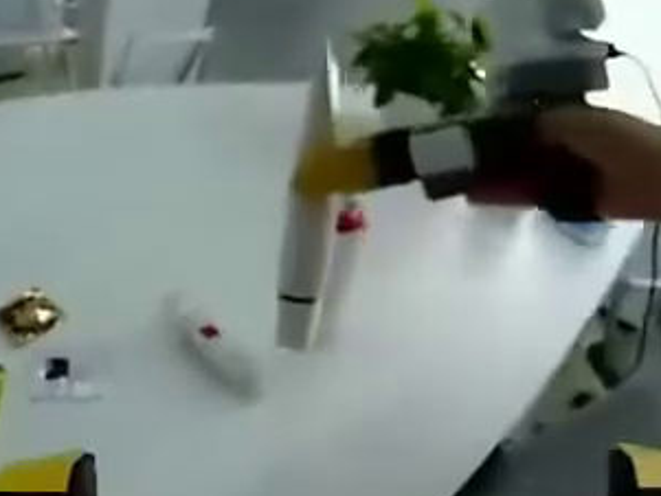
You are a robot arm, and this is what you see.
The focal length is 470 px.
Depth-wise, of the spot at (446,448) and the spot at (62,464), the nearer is the spot at (62,464).
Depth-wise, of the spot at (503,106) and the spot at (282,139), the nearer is the spot at (503,106).
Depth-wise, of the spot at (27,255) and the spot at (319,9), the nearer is the spot at (27,255).
